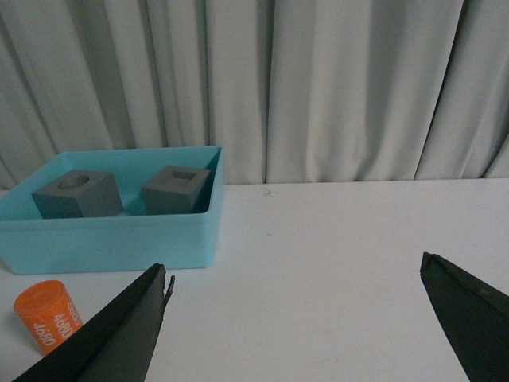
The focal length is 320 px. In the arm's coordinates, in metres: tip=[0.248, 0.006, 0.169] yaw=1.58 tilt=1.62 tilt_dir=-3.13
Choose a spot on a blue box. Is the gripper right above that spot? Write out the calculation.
Blue box: pixel (188, 240)
Spot straight below the gripper: below the image
Gap right in the image ≈ -0.108 m
Gap up in the image ≈ 0.281 m
Image right, in the arm's axes = (cos(yaw), sin(yaw)) = (cos(1.58), sin(1.58)) = (-0.009, 1.000)
Image up, in the arm's axes = (-sin(yaw), cos(yaw)) = (-1.000, -0.009)
Move = gap right × image right + gap up × image up = -0.108 × (-0.009, 1.000) + 0.281 × (-1.000, -0.009) = (-0.280, -0.111) m
Target = tip + move = (0.248, 0.006) + (-0.280, -0.111) = (-0.032, -0.105) m
Distance to move = √((-0.280)² + (-0.111)²) = 0.301 m
Lined up (within 0.02 m)? 0.301 ≥ 0.02, so no
